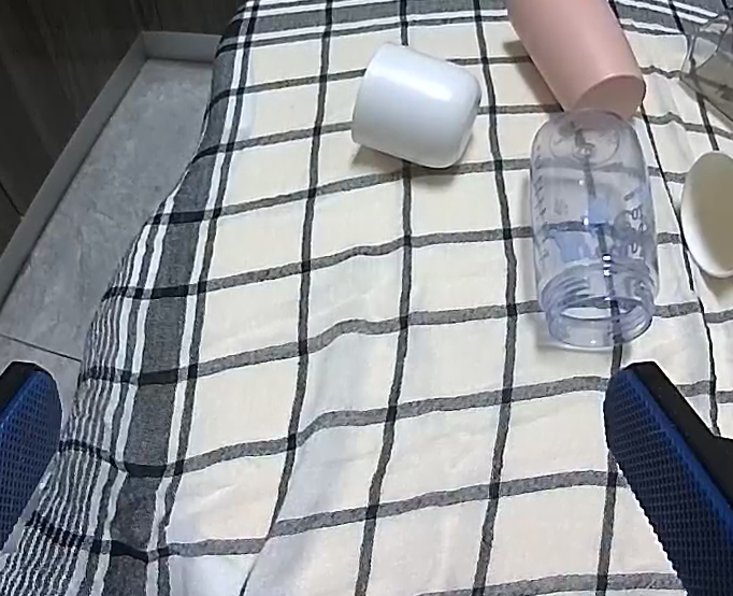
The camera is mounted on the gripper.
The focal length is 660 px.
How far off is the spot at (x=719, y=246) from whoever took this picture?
around 351 mm
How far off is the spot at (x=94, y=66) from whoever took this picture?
around 957 mm
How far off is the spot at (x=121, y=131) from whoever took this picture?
around 1070 mm
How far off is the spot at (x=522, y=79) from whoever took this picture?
around 447 mm
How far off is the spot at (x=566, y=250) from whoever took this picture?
around 310 mm
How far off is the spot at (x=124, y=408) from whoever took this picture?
around 320 mm
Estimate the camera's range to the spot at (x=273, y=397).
around 330 mm
